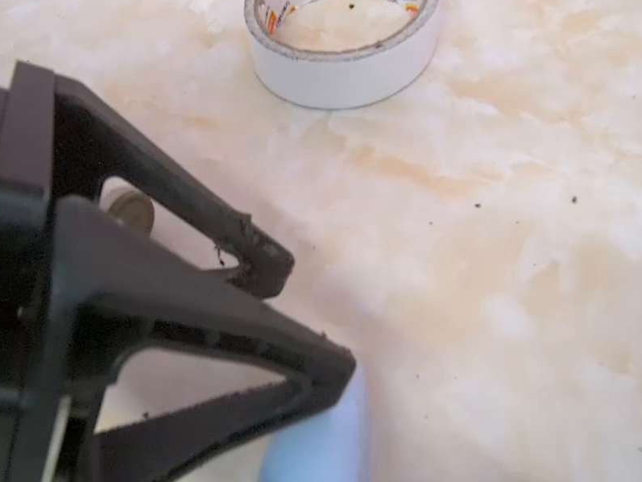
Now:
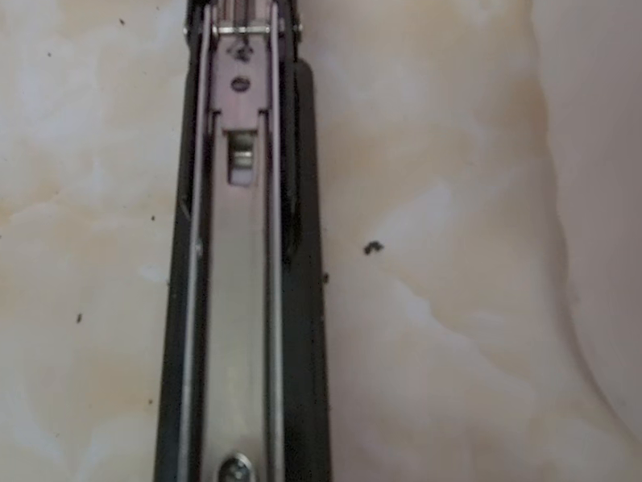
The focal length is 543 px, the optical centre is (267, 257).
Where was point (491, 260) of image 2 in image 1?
out of view
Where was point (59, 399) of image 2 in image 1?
out of view
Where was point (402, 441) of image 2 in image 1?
out of view
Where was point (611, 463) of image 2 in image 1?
out of view
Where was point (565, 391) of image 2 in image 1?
out of view
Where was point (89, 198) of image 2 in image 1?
out of view
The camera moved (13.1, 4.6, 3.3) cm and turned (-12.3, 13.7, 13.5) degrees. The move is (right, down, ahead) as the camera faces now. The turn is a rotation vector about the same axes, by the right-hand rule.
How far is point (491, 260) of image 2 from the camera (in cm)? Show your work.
In image 1: out of view, so can't triangulate
Depth by eye: about 12.2 cm
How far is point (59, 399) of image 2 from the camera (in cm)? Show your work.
In image 1: out of view, so can't triangulate
Depth by eye: about 11.9 cm
